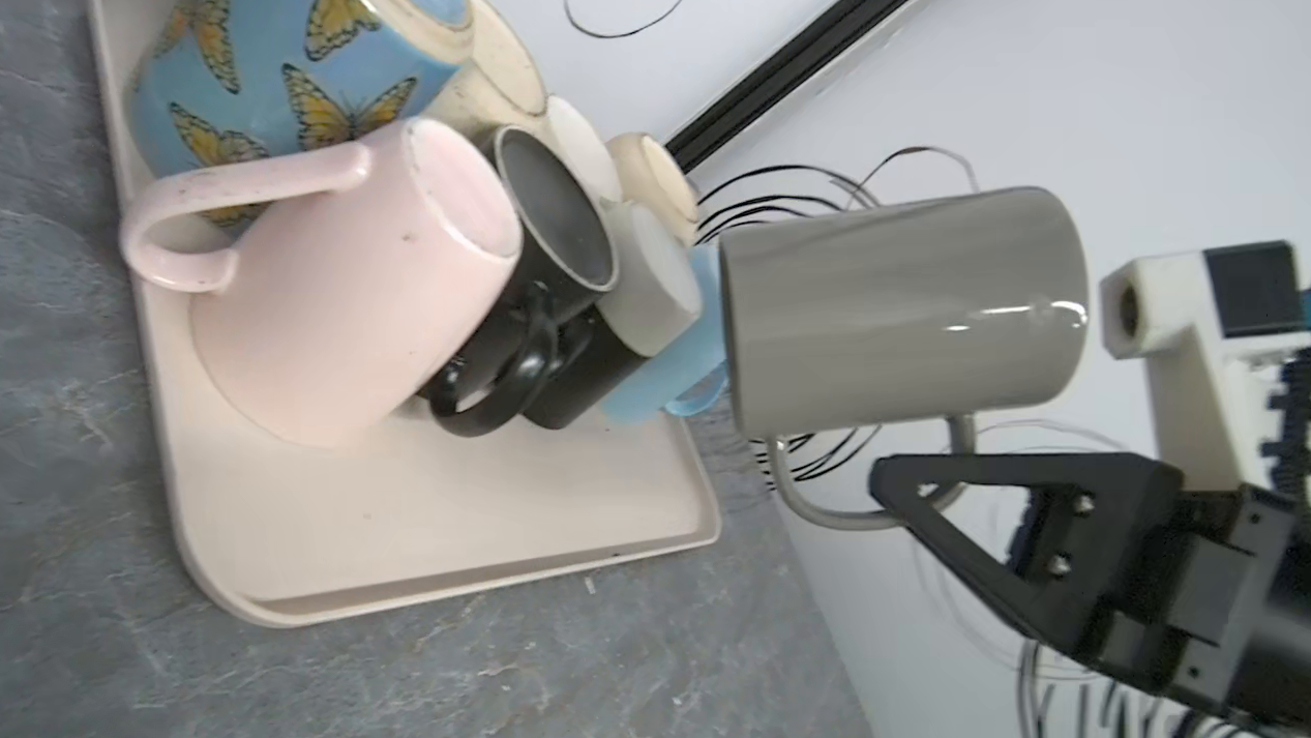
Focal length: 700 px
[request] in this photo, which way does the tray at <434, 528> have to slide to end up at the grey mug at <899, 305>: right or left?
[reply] right
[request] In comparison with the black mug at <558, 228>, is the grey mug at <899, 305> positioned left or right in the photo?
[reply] right
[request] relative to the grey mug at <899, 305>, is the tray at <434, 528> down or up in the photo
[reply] down
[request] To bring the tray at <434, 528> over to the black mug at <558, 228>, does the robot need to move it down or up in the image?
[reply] up
